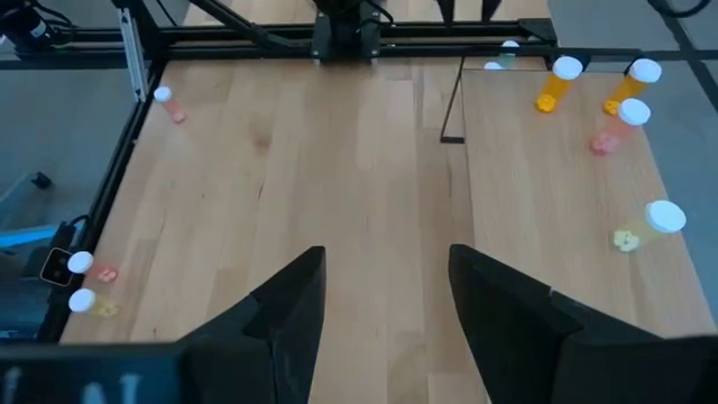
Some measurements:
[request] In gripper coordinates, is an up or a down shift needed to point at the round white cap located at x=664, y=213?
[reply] down
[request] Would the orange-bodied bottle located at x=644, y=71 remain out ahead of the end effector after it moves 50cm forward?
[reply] no
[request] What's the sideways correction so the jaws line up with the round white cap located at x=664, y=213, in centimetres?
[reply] 23.4cm to the right
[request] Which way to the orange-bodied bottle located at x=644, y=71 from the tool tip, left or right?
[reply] right
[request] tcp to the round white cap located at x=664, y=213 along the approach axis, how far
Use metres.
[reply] 0.165m
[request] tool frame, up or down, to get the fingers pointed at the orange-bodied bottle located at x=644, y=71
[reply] up
